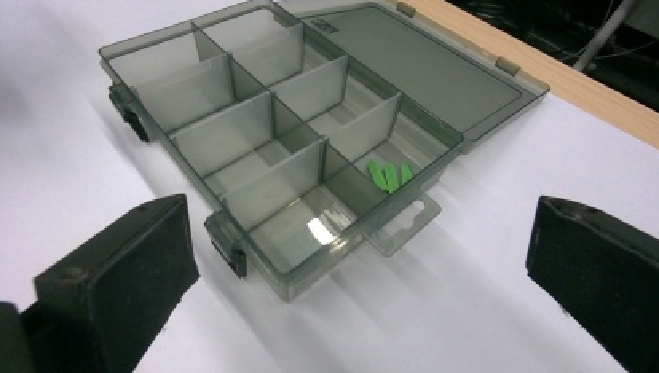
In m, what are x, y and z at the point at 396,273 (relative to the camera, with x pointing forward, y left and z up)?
(0.188, -0.037, -0.047)

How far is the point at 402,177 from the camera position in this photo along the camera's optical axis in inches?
8.63

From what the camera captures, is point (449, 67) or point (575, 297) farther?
point (449, 67)

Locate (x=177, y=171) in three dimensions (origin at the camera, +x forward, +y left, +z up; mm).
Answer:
(217, 95, 10)

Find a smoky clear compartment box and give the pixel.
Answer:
(272, 145)

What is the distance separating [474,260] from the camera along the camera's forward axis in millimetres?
197

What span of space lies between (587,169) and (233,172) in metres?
0.24

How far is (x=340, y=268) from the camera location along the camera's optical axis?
18.7cm

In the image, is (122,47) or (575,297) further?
(122,47)

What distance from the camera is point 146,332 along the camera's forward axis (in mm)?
69

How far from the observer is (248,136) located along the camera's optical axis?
0.716ft

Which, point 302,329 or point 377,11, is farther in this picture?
point 377,11

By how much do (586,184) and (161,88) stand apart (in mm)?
284

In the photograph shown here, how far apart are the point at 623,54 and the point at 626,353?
1947 millimetres

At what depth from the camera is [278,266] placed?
0.608 ft

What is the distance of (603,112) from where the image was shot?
32.1 centimetres

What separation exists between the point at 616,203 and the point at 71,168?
0.35 meters

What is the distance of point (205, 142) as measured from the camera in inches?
7.71
